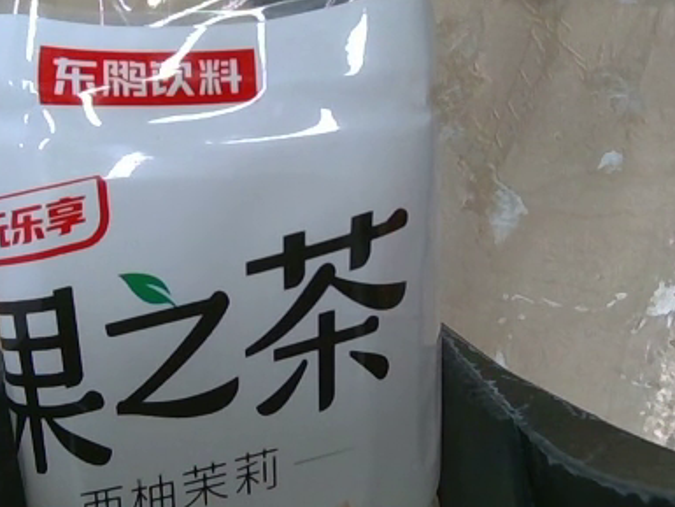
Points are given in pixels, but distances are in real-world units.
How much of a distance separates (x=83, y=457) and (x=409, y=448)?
4.6cm

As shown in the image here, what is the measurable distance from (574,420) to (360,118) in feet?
0.158

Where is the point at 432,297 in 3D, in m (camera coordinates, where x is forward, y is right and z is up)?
(0.102, 0.014, -0.006)

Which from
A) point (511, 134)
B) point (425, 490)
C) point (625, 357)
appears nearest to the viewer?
point (425, 490)

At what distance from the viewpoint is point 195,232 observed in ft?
0.277

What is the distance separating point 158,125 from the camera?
0.081m

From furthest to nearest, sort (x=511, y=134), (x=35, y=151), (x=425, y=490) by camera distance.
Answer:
1. (x=511, y=134)
2. (x=425, y=490)
3. (x=35, y=151)

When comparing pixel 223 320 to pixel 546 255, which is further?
pixel 546 255

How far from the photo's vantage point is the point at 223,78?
0.081 m

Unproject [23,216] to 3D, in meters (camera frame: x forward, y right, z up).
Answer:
(0.082, -0.039, 0.005)

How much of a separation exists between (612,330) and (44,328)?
23.9cm

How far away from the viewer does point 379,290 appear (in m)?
0.092

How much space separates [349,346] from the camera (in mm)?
93

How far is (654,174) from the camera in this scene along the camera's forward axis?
286 millimetres

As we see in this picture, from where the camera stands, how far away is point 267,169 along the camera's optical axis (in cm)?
8.3

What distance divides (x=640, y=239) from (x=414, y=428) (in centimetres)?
21.2

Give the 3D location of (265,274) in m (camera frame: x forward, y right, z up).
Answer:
(0.087, -0.009, -0.003)

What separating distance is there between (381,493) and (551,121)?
0.233m

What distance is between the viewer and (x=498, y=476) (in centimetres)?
9.4

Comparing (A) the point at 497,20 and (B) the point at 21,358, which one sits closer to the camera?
(B) the point at 21,358

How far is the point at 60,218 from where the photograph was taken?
82 millimetres

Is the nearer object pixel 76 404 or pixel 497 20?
pixel 76 404
